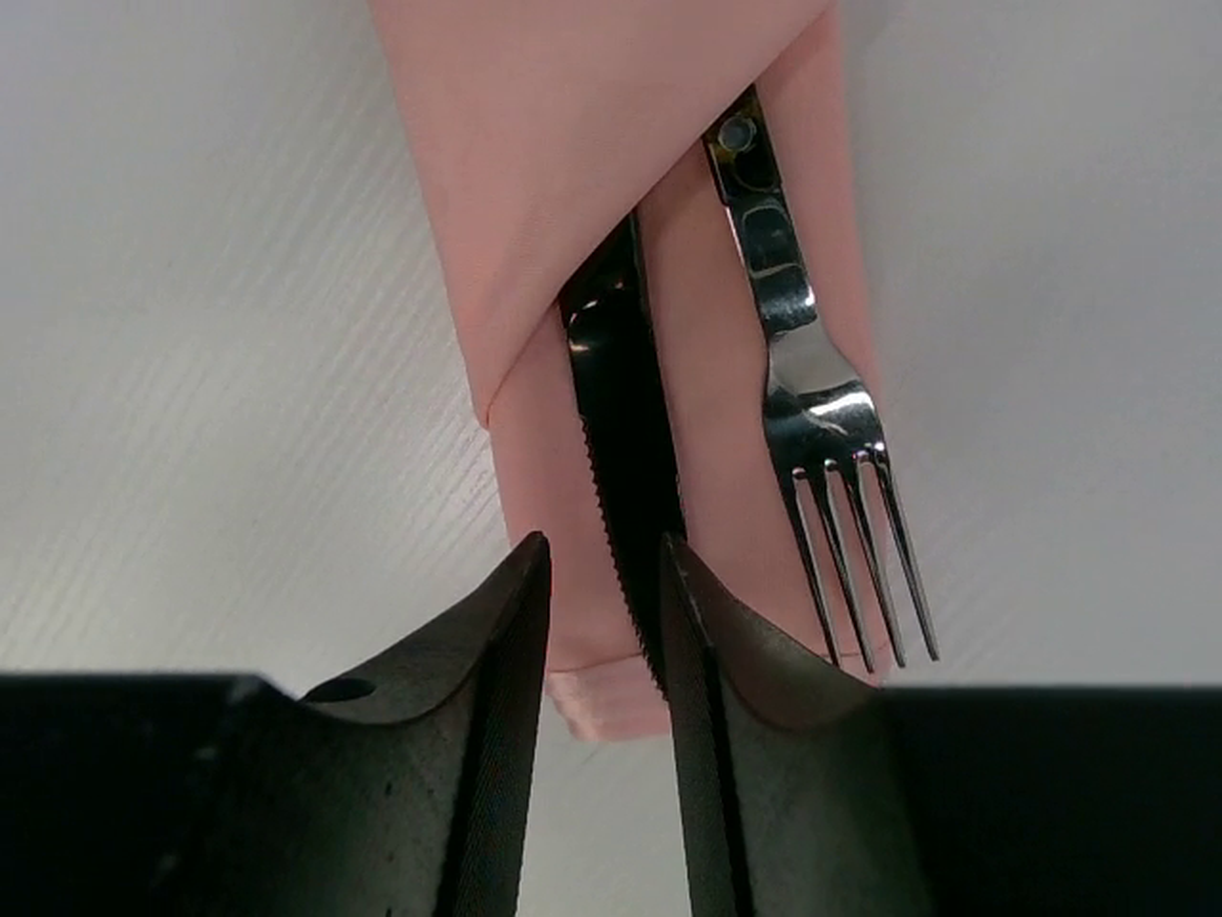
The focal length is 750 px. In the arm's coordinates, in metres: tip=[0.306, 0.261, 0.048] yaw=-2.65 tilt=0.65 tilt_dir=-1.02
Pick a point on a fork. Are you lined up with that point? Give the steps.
Fork: pixel (821, 419)
Spot straight below the gripper: (604, 522)
Gap right in the image ≈ 0.047 m
Gap up in the image ≈ 0.024 m
Image right, in the arm's axes = (cos(yaw), sin(yaw)) = (cos(-2.65), sin(-2.65)) = (-0.882, -0.472)
Image up, in the arm's axes = (-sin(yaw), cos(yaw)) = (0.472, -0.882)
Move = gap right × image right + gap up × image up = 0.047 × (-0.882, -0.472) + 0.024 × (0.472, -0.882) = (-0.030, -0.043) m
Target = tip + move = (0.306, 0.261) + (-0.030, -0.043) = (0.276, 0.218) m
Distance to move = √((-0.030)² + (-0.043)²) = 0.052 m
Lined up (within 0.02 m)? 0.052 ≥ 0.02, so no
